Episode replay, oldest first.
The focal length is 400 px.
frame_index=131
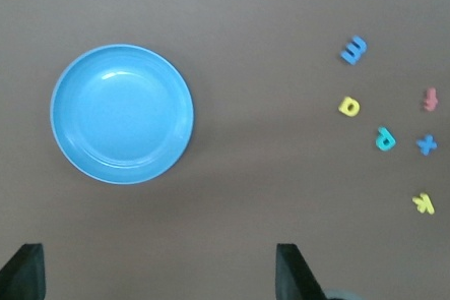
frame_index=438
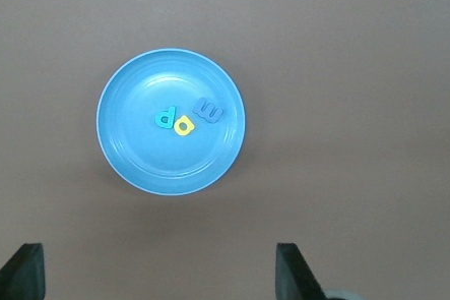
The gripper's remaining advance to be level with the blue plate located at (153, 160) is 14.9 in.
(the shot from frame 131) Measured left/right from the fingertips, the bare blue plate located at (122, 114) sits 3.2 in left.
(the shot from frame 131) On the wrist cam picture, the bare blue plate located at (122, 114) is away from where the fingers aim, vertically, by 0.4 in up.
